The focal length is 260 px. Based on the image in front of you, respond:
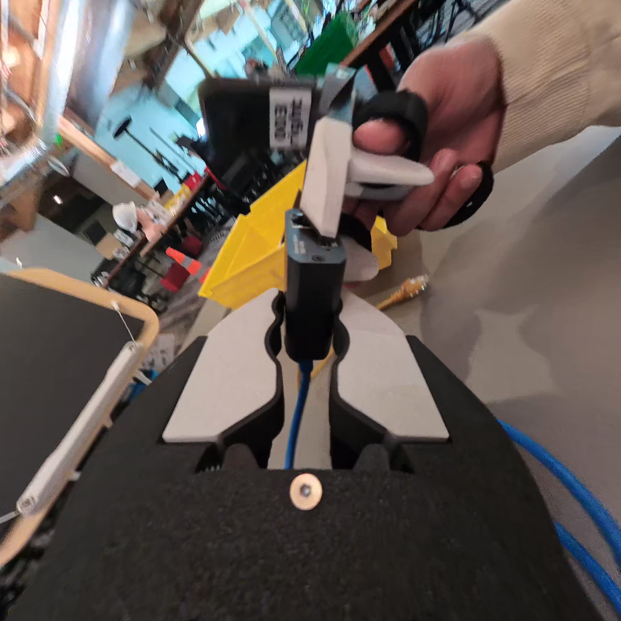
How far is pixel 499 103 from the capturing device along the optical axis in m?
0.17

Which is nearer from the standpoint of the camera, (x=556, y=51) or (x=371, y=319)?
(x=371, y=319)

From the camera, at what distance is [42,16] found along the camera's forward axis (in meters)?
3.12

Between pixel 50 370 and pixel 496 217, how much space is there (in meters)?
0.56

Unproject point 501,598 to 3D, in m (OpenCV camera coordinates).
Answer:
(0.028, 0.042, 0.038)

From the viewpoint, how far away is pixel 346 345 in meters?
0.09

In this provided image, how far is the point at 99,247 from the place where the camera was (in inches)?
144.65

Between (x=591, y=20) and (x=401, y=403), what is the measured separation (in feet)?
0.77

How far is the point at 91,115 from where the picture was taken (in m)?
4.37

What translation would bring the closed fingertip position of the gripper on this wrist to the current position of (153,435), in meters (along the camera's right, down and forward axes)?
(-0.036, 0.040, -0.081)

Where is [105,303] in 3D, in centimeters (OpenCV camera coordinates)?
(-32.1, -1.1, 40.8)

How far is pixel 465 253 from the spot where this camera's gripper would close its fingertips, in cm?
19.3

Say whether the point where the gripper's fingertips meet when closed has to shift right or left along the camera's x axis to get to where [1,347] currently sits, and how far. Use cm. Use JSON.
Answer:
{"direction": "left", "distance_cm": 40.8}

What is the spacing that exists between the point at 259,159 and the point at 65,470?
322.3cm

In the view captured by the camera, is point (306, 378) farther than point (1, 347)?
No

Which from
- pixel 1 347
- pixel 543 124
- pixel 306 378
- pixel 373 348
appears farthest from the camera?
pixel 1 347

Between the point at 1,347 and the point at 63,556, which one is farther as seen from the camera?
the point at 1,347

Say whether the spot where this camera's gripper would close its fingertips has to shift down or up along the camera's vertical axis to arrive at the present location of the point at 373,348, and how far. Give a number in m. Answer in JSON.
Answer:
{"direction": "down", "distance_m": 0.023}

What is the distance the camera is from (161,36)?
498.0cm

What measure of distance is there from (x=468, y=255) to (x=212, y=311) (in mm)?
554

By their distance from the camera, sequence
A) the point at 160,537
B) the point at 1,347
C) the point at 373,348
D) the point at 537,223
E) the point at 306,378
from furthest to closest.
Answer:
the point at 1,347, the point at 537,223, the point at 306,378, the point at 373,348, the point at 160,537

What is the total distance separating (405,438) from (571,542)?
14.2 cm

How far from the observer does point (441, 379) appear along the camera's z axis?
7.7cm

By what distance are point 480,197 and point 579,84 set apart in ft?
0.26

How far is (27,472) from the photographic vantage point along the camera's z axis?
296 mm

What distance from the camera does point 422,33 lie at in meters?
2.82

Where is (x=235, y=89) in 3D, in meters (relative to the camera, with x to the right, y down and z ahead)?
(-0.050, -0.146, 0.172)
